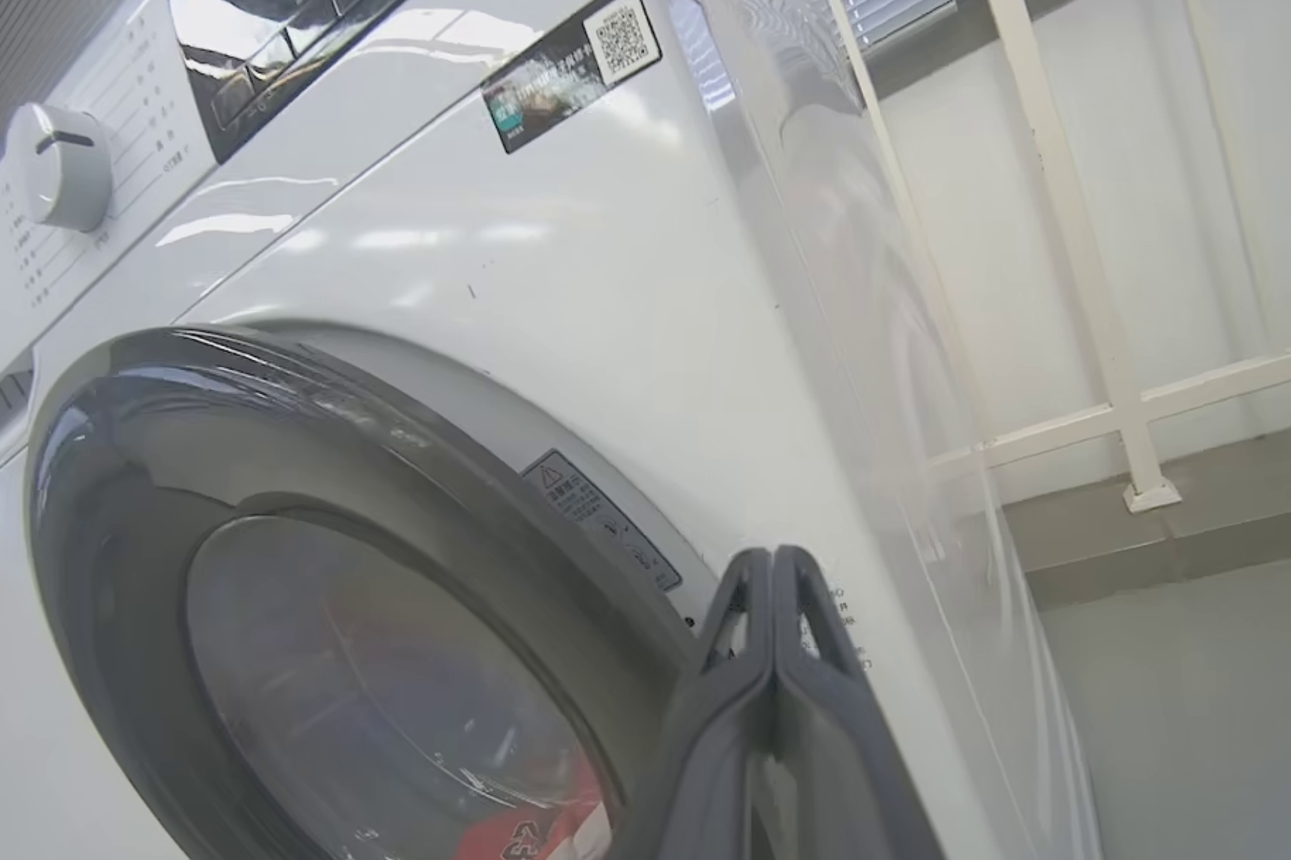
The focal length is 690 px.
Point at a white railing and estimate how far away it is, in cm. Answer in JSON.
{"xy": [1079, 233], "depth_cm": 87.3}
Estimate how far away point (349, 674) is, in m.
0.441
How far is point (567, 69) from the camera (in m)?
0.221
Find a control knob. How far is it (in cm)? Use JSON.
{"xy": [58, 167], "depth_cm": 29.0}
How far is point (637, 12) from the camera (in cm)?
20.9
